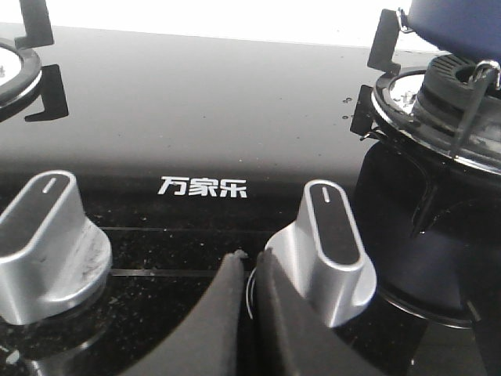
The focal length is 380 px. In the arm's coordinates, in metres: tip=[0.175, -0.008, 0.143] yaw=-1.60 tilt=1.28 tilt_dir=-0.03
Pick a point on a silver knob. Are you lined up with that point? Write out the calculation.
Silver knob: at (329, 251)
Where the gripper would land if lowered vertically: (245, 345)
Gap right in the image ≈ 0.025 m
Gap up in the image ≈ 0.010 m
Image right, in the arm's axes = (cos(yaw), sin(yaw)) = (cos(-1.60), sin(-1.60)) = (-0.029, -1.000)
Image up, in the arm's axes = (-sin(yaw), cos(yaw)) = (1.000, -0.029)
Move = gap right × image right + gap up × image up = 0.025 × (-0.029, -1.000) + 0.010 × (1.000, -0.029) = (0.009, -0.025) m
Target = tip + move = (0.175, -0.008) + (0.009, -0.025) = (0.184, -0.033) m
Length of the move = √(0.009² + (-0.025)²) = 0.027 m
Lined up (within 0.02 m)? 0.027 ≥ 0.02, so no
